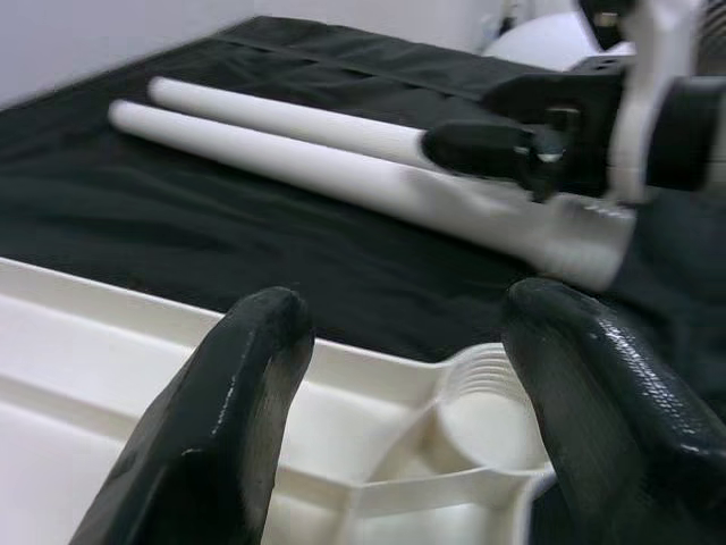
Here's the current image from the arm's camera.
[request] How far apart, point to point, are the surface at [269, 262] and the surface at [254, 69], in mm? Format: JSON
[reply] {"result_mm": 302}
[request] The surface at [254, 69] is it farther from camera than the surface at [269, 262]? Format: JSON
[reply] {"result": true}
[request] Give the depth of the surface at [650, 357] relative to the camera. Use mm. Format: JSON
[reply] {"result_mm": 66}
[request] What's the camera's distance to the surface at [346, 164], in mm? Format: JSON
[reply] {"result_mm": 318}
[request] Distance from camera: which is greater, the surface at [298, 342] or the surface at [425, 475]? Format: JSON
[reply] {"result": "surface at [425, 475]"}
